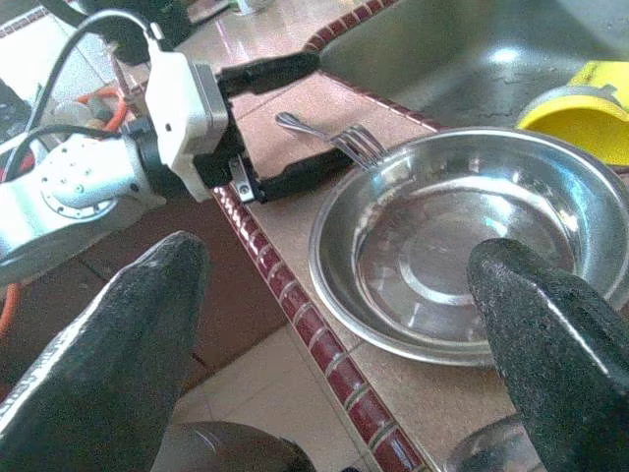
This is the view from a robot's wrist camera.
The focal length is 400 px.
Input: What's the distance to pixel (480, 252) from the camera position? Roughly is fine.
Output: 0.09 m
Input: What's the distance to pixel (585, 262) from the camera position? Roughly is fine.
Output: 0.17 m
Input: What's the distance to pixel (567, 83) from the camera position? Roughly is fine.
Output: 0.50 m
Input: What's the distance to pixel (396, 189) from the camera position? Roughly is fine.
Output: 0.24 m
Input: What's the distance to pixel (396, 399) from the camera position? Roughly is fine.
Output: 0.17 m
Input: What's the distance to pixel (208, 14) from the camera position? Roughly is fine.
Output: 0.75 m
